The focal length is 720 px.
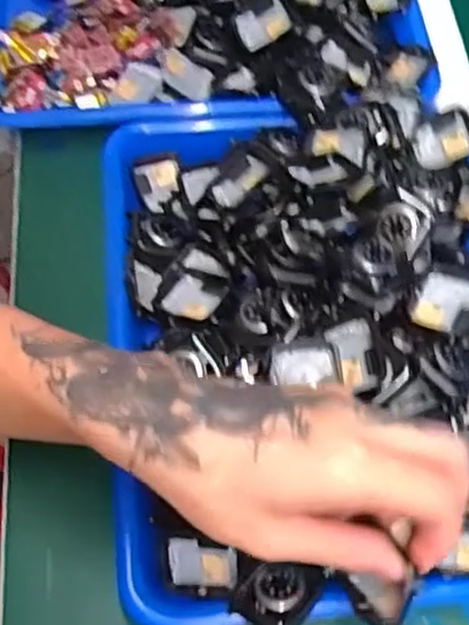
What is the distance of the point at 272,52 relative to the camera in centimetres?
54.5

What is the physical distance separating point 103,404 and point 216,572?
0.129 m

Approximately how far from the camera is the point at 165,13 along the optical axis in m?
0.568

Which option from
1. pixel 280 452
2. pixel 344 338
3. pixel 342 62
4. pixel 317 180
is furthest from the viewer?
pixel 342 62

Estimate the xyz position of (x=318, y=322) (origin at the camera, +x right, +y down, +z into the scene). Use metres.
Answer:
(0.047, 0.007, 0.402)

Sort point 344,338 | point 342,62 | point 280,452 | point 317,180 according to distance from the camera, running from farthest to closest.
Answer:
point 342,62 → point 317,180 → point 344,338 → point 280,452

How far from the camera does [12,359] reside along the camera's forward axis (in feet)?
1.057

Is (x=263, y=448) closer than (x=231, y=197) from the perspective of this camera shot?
Yes

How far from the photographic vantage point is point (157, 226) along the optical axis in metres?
0.468

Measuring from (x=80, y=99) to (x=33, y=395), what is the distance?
0.294 meters

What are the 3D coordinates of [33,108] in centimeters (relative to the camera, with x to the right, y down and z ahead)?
(-13.5, -13.5, 51.7)

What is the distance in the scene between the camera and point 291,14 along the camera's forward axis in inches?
21.78

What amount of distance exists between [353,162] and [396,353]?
0.142 metres

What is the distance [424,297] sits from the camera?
0.413 m

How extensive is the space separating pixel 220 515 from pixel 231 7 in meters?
0.417

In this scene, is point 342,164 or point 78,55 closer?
point 342,164

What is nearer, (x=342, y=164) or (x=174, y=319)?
(x=174, y=319)

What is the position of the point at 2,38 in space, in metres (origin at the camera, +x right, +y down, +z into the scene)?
(-0.163, -0.190, 0.548)

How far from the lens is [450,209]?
463 mm

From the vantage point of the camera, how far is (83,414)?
0.291 metres

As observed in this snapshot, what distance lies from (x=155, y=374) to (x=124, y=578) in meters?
0.119

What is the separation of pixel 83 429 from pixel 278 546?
3.61 inches

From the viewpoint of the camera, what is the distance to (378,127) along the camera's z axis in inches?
18.58
